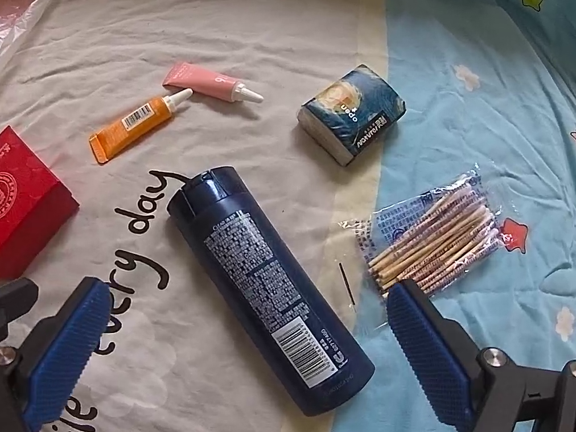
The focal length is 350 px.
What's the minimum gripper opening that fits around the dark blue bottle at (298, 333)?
3.9 cm.

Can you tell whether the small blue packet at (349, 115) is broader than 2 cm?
Yes.

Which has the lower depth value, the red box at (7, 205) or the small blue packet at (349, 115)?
The red box.

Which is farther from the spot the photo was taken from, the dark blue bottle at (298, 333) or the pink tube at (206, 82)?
The pink tube.

